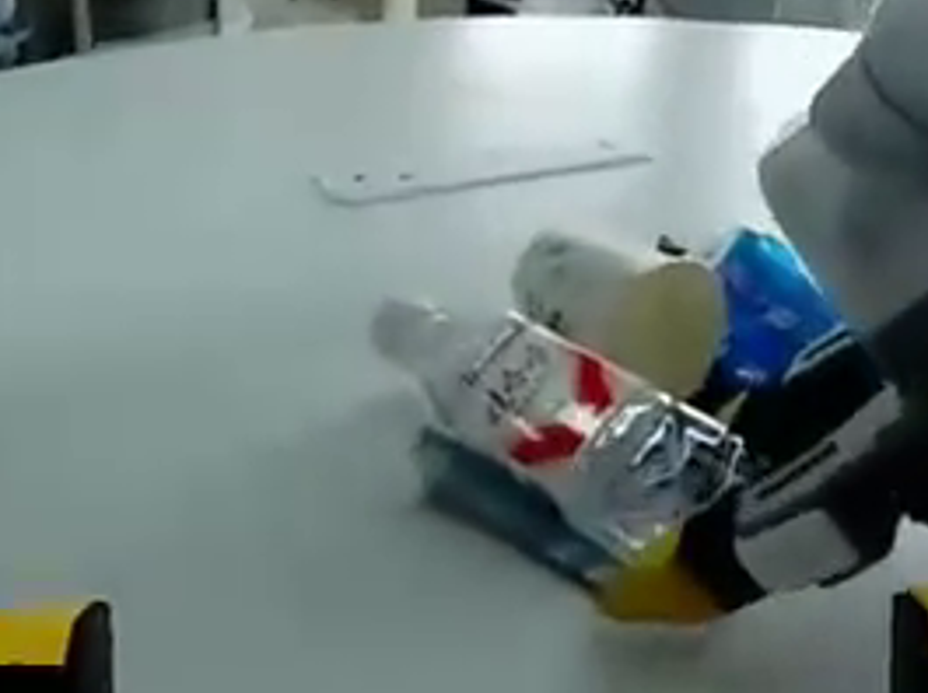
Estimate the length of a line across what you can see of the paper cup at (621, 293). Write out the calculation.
Real size ~ 9.7 cm
Opposite edges: (531, 244), (718, 346)
Size in pixels = sqrt((718 - 531)**2 + (346 - 244)**2) = 213 px
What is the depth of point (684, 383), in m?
0.315
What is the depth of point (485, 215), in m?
0.505
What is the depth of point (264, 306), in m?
0.392
